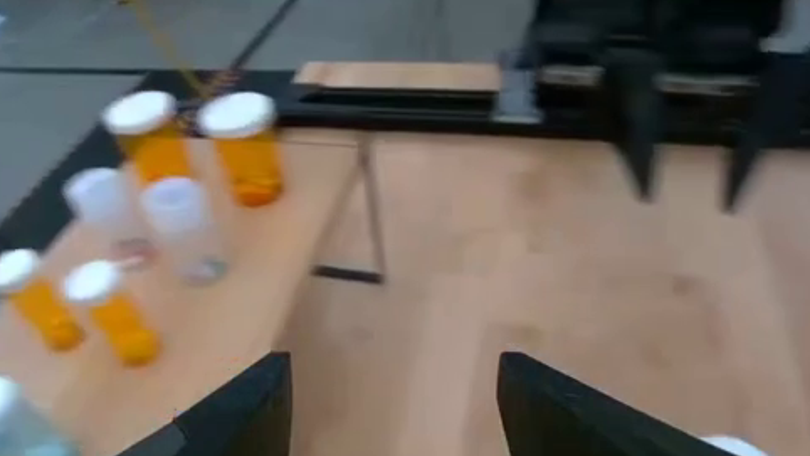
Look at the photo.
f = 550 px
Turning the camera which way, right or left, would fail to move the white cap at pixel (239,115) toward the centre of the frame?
right
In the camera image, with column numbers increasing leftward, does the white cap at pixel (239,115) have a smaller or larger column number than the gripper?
larger
